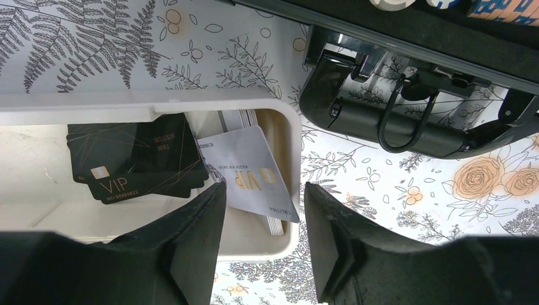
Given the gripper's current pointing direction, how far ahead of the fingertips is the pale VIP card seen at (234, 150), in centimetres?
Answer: 1.9 centimetres
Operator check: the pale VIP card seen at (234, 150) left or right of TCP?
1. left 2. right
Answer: 1.
